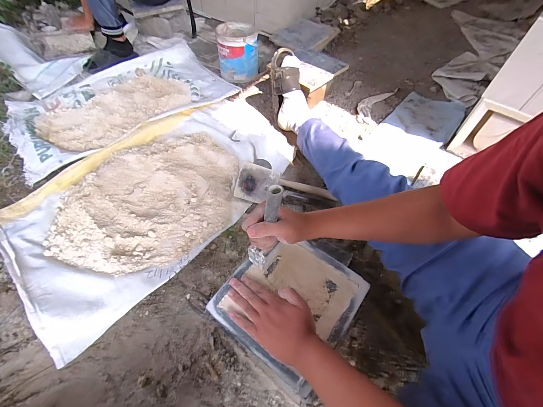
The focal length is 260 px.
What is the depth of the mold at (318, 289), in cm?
53.0
